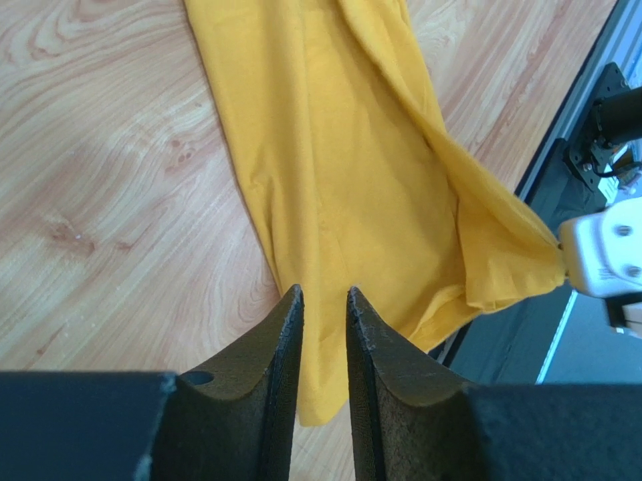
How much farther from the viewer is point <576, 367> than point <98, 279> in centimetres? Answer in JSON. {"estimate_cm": 23.3}
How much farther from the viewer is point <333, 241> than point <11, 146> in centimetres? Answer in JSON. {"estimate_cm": 10.3}
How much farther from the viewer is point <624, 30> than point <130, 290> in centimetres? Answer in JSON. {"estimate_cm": 35.9}
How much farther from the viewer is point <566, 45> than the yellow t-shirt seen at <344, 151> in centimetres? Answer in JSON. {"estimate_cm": 19.3}
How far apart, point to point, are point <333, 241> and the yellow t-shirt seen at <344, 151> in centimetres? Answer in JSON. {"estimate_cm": 7.7}
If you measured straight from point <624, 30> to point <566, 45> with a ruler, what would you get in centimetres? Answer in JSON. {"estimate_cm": 16.5}
